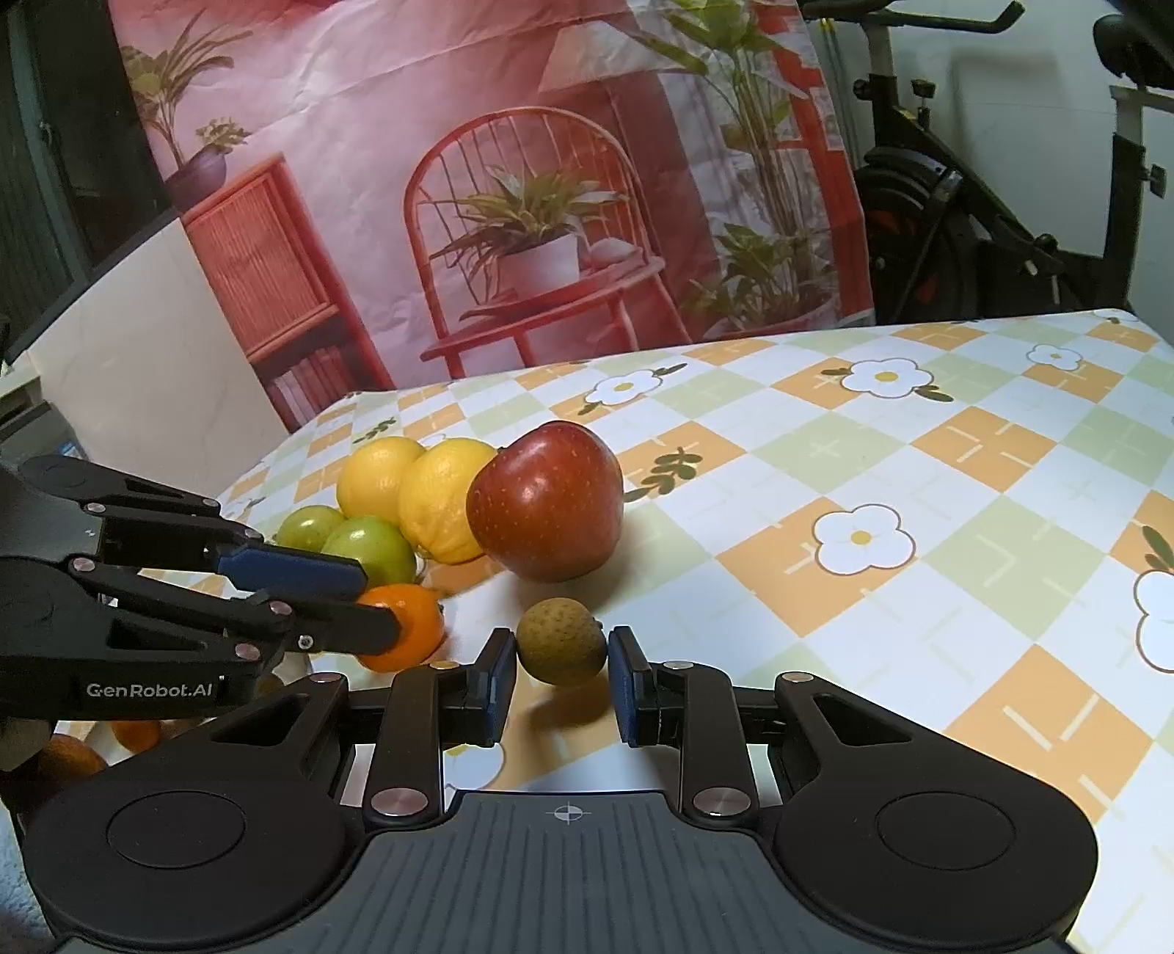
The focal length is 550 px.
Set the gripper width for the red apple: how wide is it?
0.061 m
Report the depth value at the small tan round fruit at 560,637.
0.146 m
